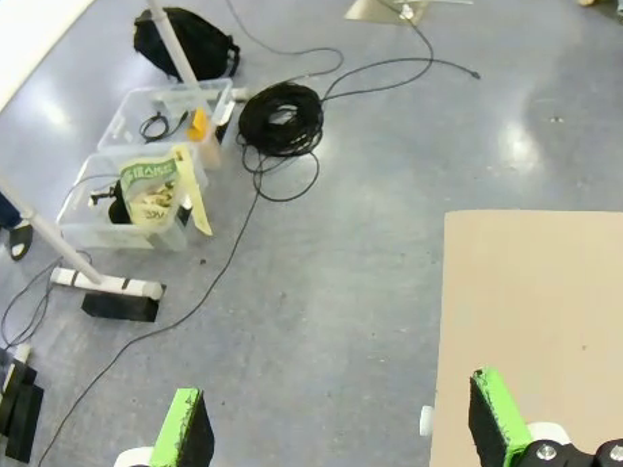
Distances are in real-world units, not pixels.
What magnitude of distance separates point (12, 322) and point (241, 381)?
1094mm

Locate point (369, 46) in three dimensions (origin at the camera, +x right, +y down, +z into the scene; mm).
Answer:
(249, -834, 2081)

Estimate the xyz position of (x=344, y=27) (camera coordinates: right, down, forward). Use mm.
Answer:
(149, -984, 2214)

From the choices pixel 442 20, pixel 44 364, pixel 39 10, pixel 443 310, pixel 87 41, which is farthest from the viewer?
pixel 87 41

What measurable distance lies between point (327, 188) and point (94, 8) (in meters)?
2.740

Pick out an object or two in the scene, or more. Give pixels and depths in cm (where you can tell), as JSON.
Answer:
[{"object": "cable coil", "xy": [281, 113]}, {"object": "tan worktop", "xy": [618, 343], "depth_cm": 36.8}]

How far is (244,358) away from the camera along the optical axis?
56.32 inches

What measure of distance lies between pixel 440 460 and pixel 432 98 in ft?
5.430

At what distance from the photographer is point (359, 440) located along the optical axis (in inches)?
48.22

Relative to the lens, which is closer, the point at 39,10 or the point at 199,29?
the point at 39,10

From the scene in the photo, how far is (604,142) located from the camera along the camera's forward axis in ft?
4.936

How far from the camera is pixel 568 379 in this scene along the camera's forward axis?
36.6 cm

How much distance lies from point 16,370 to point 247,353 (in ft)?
3.089

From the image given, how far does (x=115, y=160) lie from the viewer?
1.879 m

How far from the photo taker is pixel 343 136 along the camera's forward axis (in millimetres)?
1808

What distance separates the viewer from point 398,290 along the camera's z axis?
4.688 ft

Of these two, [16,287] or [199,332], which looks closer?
[199,332]

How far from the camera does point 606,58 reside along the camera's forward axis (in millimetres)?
1729
